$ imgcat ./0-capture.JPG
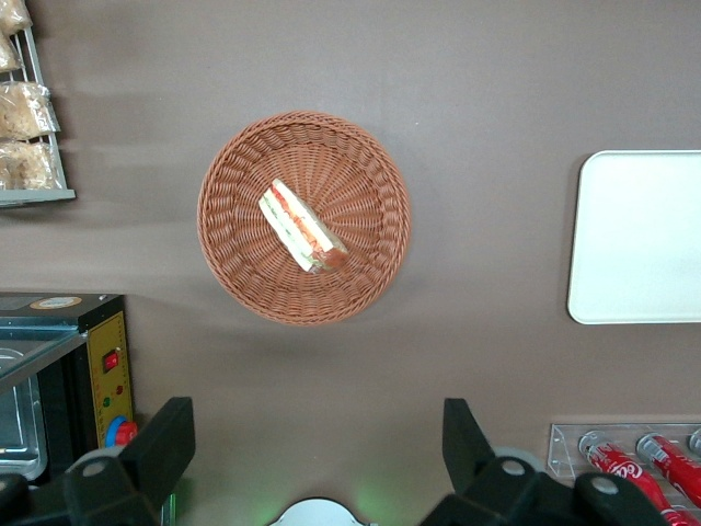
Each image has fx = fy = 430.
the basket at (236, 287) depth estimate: 60.6cm.
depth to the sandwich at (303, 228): 53.7cm.
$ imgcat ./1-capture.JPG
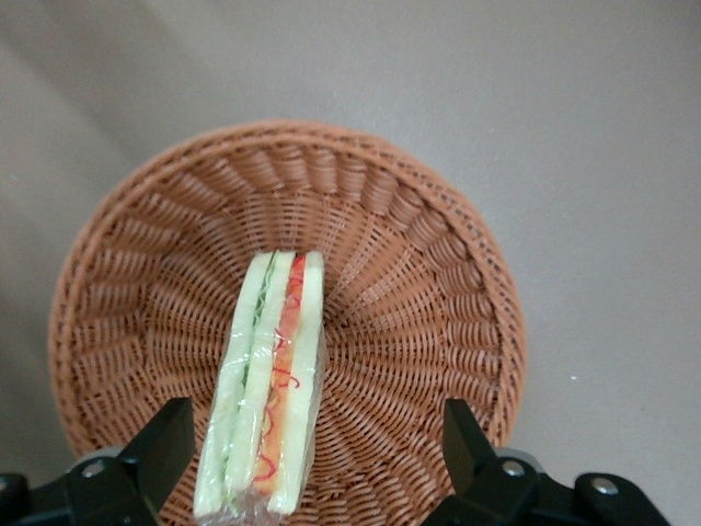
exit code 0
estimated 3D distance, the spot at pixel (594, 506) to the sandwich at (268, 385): 16.0cm.
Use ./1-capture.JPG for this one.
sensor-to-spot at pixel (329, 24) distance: 28.5cm.
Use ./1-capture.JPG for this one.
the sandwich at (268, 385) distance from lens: 21.9cm.
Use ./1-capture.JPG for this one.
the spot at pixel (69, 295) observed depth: 25.5cm.
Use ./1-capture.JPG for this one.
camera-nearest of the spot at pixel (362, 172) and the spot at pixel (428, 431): The spot at pixel (362, 172).
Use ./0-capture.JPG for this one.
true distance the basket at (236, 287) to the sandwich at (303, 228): 14.8cm.
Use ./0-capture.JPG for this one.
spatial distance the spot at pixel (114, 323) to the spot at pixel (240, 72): 40.3cm.
